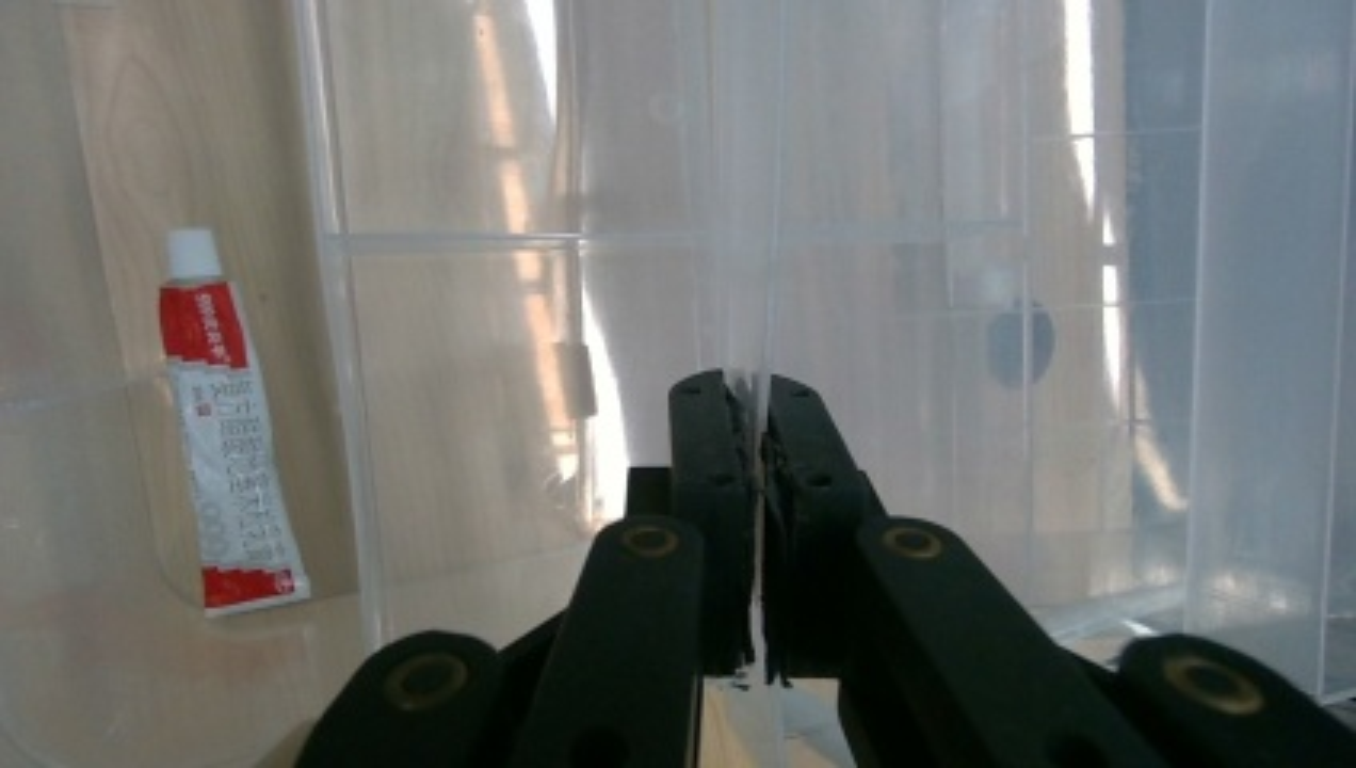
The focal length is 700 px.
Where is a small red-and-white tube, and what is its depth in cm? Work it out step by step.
Position in the image: (222, 449)
Edges: (189, 228), (258, 606)
Size in pixels = sqrt((258 - 189)**2 + (606 - 228)**2) = 384 px
True size ~ 13.2 cm
Depth = focal length * true size / size in pixels = 700 * 13.2 / 384 = 24.1 cm
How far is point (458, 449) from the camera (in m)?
0.279
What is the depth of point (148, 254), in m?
0.236
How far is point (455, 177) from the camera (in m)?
0.269
